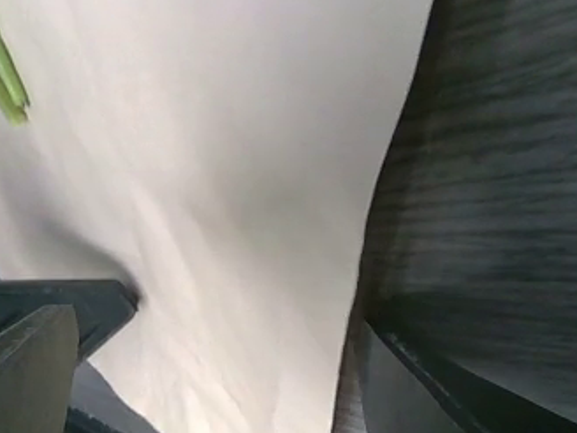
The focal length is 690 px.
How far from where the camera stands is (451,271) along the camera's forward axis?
0.131 m

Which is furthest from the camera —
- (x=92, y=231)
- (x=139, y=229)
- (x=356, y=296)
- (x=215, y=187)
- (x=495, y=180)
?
(x=92, y=231)

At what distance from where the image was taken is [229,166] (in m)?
0.167

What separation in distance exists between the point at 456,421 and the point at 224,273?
0.108 meters

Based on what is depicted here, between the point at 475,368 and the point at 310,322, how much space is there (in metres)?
0.046

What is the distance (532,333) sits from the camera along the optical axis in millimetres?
123

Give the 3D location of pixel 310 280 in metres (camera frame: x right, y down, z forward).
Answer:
(0.005, 0.015, 0.163)

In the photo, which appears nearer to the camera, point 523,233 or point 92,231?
point 523,233

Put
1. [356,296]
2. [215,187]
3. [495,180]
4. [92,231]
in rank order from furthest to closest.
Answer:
[92,231], [215,187], [356,296], [495,180]

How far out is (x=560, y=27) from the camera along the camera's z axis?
9.8cm

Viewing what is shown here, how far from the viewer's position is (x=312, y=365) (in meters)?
0.178

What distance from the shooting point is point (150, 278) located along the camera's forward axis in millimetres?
227

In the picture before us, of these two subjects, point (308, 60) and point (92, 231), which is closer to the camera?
point (308, 60)

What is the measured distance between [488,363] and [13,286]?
158 millimetres

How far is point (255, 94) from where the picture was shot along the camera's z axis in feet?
0.487

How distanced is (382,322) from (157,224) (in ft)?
0.276

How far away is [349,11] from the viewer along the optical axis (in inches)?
4.79

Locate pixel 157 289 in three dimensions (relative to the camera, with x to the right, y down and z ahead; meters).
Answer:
(-0.044, 0.024, 0.226)

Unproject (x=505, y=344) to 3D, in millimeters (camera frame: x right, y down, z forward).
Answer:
(40, 23, 129)

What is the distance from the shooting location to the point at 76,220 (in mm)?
252

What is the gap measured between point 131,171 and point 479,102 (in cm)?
12.0

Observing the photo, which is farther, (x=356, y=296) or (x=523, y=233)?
(x=356, y=296)
